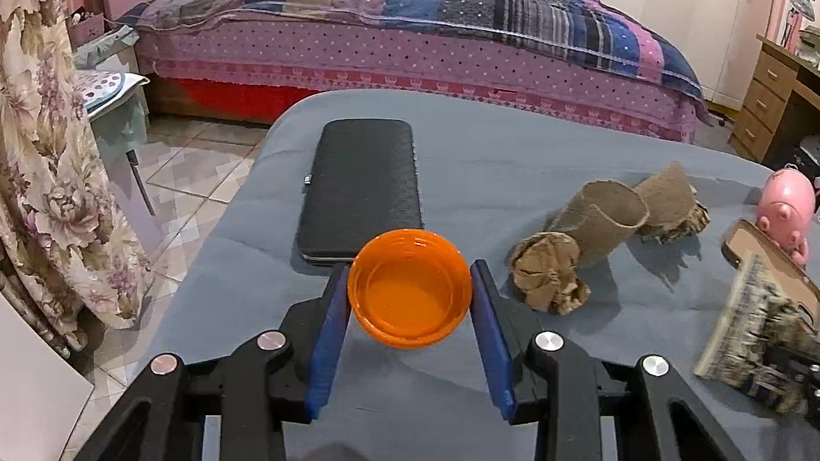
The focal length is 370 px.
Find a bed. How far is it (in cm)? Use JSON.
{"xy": [409, 43], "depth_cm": 98.0}
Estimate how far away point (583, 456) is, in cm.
4.1
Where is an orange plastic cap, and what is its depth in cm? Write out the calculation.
Position in the image: (410, 287)
Opposite edges: (410, 229), (410, 349)
Span in the image = 349 - 229 = 120 px
Actual span: about 3.9 cm
Depth = focal length * actual span / span in the image = 370 * 3.9 / 120 = 12.0 cm
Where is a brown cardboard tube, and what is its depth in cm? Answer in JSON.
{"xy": [599, 227], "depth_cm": 19.6}
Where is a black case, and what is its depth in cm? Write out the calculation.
Position in the image: (361, 191)
Opposite edges: (304, 196), (417, 183)
Span in the image = sqrt((417 - 304)^2 + (196 - 183)^2) = 114 px
Actual span: about 8.2 cm
Depth = focal length * actual span / span in the image = 370 * 8.2 / 114 = 26.6 cm
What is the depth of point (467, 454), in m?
0.13
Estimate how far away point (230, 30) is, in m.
1.04
